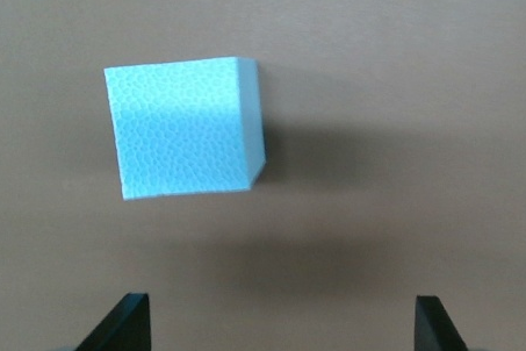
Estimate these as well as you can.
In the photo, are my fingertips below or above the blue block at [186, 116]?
Below.
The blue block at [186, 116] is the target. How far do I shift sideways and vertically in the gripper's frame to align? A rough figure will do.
Left by 4 centimeters, up by 7 centimeters.
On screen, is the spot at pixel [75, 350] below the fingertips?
Yes.
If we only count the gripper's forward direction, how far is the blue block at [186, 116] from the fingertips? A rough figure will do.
Approximately 2 centimeters.
